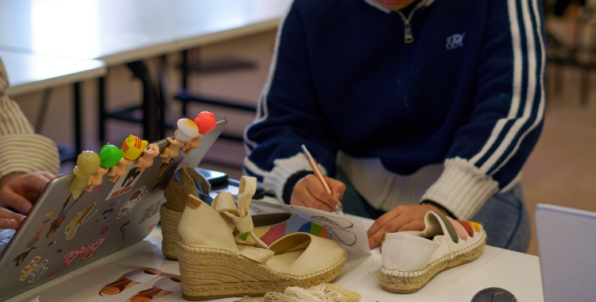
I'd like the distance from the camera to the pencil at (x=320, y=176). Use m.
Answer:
1.54
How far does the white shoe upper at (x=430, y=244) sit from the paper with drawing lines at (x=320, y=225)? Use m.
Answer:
0.17
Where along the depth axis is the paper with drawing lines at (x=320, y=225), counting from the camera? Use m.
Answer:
1.34
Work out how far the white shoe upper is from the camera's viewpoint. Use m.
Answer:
1.26
